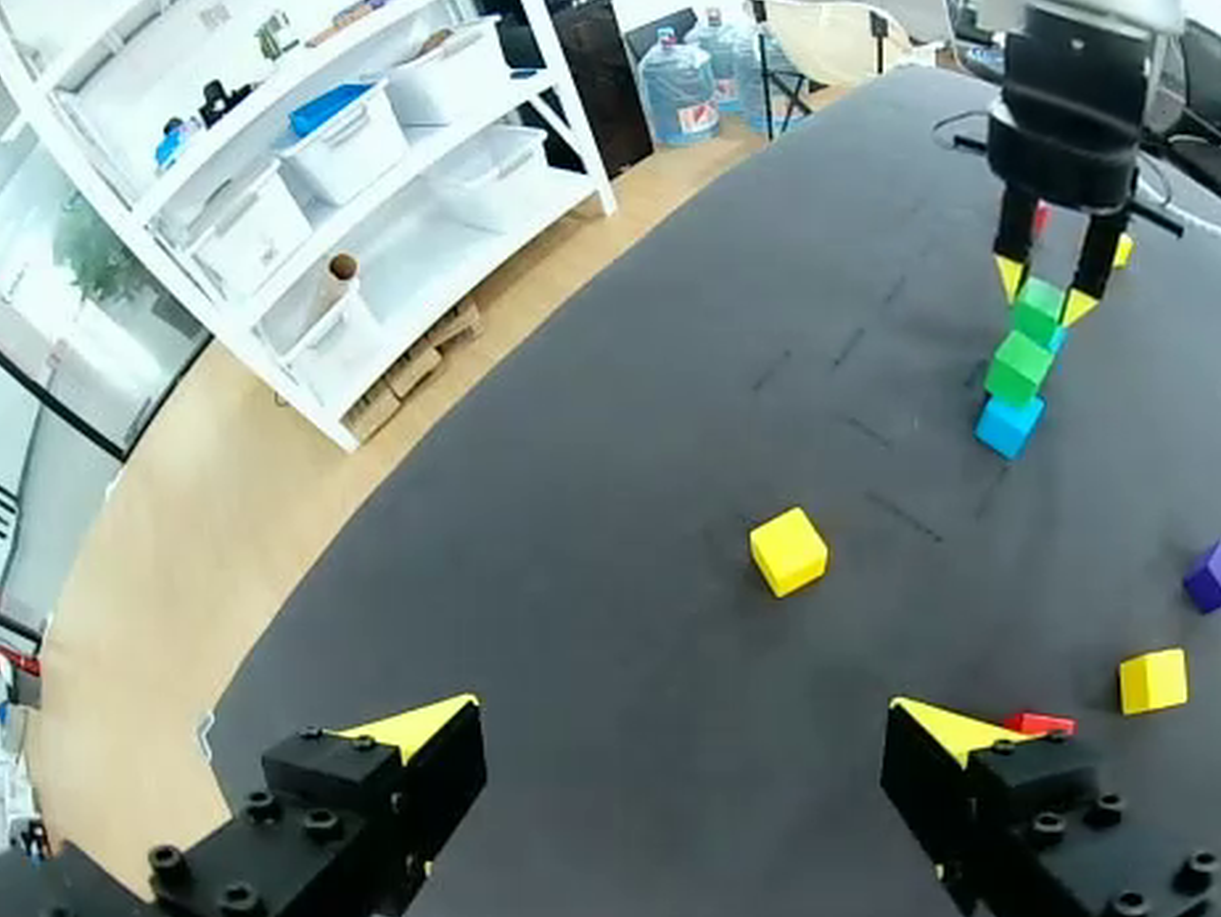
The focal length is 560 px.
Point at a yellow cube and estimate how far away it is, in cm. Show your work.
Position in the image: (788, 545)
Edge pixels: (771, 519), (806, 581)
Size in the image = sqrt((806 - 771)**2 + (581 - 519)**2) = 71 px
True size ~ 3.7 cm
Depth = focal length * true size / size in the image = 560 * 3.7 / 71 = 29.2 cm
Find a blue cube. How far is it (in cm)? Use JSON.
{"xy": [1005, 426], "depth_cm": 28.6}
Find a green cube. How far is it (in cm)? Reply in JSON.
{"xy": [1021, 360], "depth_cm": 26.4}
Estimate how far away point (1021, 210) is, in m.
0.24
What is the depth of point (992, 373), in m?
0.28
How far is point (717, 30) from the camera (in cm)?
157.8
